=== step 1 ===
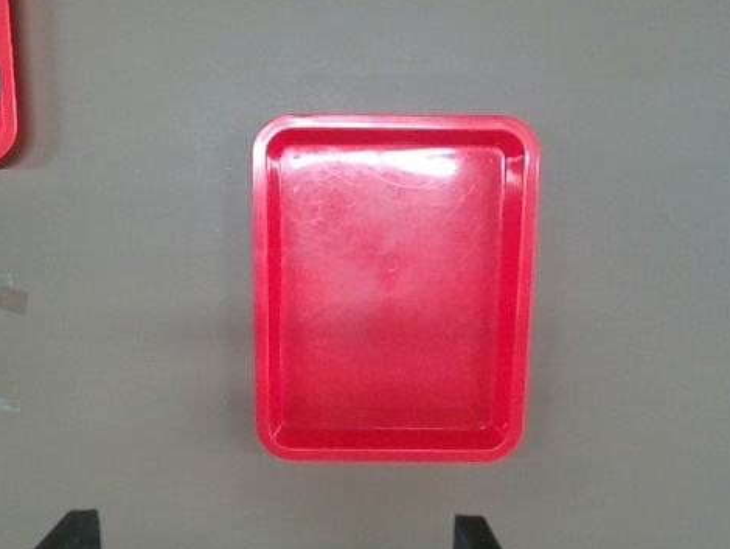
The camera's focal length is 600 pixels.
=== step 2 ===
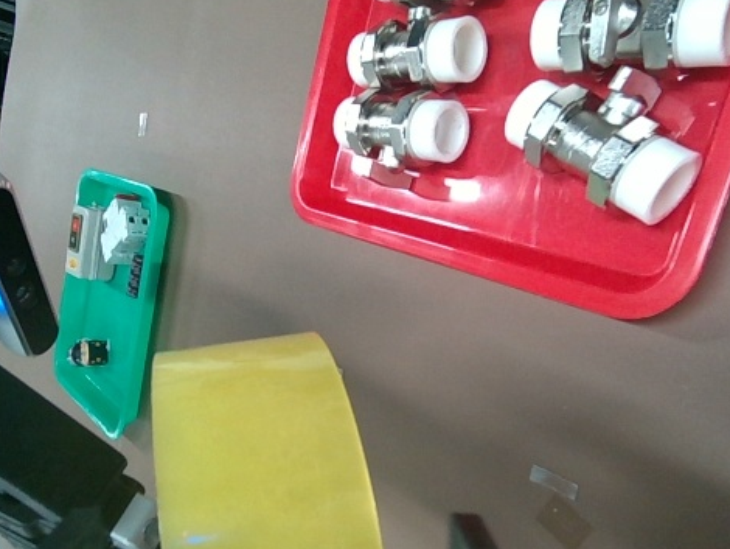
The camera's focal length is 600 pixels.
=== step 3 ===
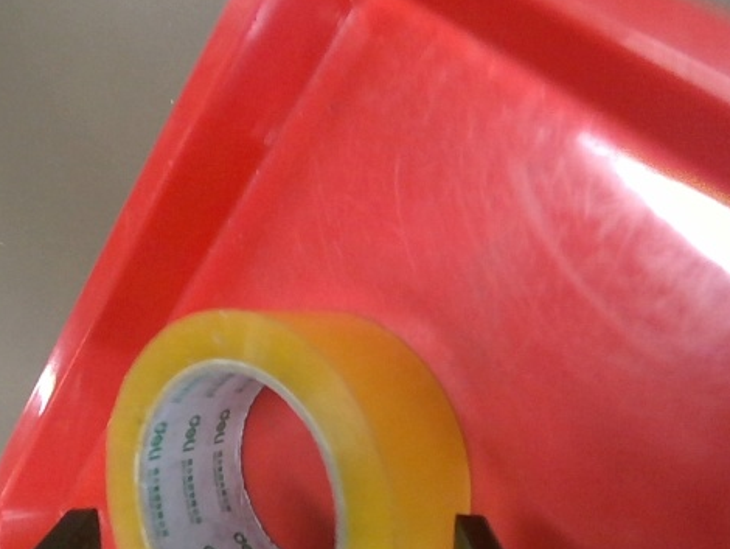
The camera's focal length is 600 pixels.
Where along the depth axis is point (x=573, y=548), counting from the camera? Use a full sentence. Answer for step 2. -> Point (x=573, y=548) sits 36.6 cm from the camera.
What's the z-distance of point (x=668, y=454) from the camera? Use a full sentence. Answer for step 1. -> Relative to the camera, point (x=668, y=454) sits at a depth of 63.6 cm.
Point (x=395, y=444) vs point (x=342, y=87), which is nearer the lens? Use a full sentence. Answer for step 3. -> Of point (x=395, y=444) and point (x=342, y=87), the lower depth value goes to point (x=395, y=444).
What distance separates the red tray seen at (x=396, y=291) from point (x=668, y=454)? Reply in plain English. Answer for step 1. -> Straight-line distance, the red tray seen at (x=396, y=291) to point (x=668, y=454): 33.4 cm.
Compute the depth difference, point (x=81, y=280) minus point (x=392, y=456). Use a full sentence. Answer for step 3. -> Subtracting the depth of point (x=392, y=456) from that of point (x=81, y=280) gives 13.2 cm.
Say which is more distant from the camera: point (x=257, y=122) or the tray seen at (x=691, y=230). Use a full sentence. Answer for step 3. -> Depth comparison of point (x=257, y=122) and the tray seen at (x=691, y=230): the farther is point (x=257, y=122).
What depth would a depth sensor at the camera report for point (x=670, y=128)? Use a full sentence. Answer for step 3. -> Point (x=670, y=128) appears at a camera distance of 15.3 cm.
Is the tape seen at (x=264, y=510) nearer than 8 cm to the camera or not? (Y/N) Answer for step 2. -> N.
